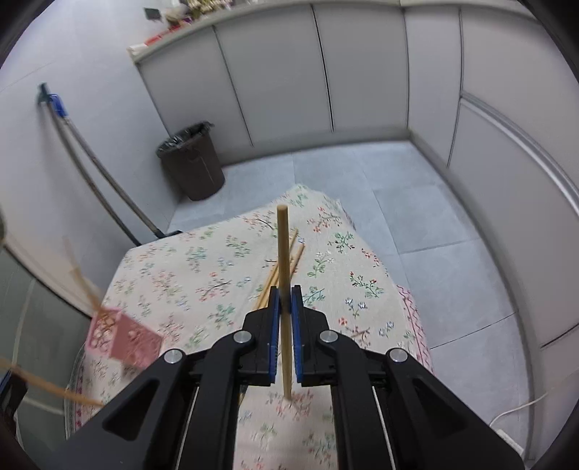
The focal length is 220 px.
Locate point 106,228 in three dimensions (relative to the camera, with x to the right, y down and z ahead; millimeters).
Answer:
(-584, -34, 557)

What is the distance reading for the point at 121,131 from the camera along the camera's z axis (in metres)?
0.613

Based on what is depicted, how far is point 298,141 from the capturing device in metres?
1.027

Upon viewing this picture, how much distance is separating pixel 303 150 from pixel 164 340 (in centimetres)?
102.8

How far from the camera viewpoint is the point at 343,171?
89.8 cm

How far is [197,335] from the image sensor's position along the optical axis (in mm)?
291

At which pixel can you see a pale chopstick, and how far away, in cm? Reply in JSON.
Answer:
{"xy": [283, 253], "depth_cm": 10.6}

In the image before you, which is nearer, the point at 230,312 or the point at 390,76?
the point at 230,312

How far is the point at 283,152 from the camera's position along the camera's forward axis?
107.5 cm

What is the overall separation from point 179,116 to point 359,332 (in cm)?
112.0

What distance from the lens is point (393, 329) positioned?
0.244 meters

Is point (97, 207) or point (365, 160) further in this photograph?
point (365, 160)

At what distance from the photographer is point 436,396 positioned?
4.2 centimetres

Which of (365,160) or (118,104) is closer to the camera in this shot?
(118,104)

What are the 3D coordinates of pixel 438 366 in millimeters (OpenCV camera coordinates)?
(375, 311, 380)

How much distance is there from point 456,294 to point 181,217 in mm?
1092

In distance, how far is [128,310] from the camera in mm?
348

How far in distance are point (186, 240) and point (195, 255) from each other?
0.051 m
